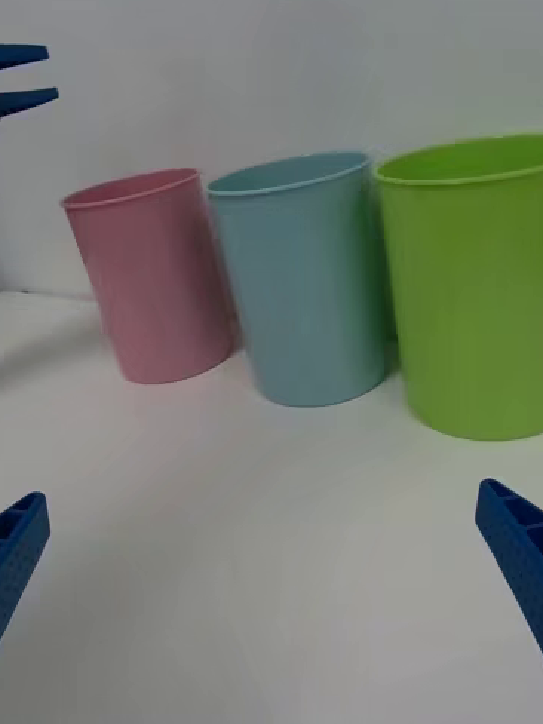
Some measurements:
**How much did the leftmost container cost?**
Can't tell from the photo.

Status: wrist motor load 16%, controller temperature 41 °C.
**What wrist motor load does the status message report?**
16%

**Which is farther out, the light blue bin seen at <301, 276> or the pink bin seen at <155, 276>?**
The pink bin is the farther one.

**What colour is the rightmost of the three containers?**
The rightmost container is bright lime green.

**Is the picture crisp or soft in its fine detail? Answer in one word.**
Soft

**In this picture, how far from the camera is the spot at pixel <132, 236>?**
59 cm, roughly.

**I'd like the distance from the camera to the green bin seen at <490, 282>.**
41 cm, roughly.

